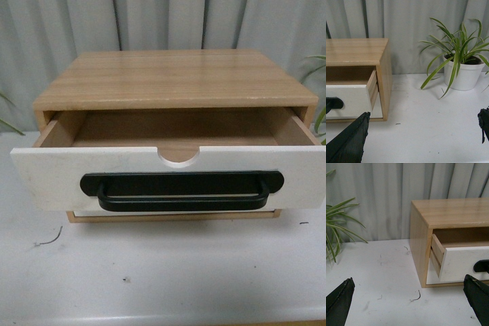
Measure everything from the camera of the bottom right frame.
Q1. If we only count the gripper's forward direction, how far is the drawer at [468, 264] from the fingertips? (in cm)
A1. 13.3

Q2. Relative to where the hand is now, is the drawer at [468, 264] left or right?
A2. right

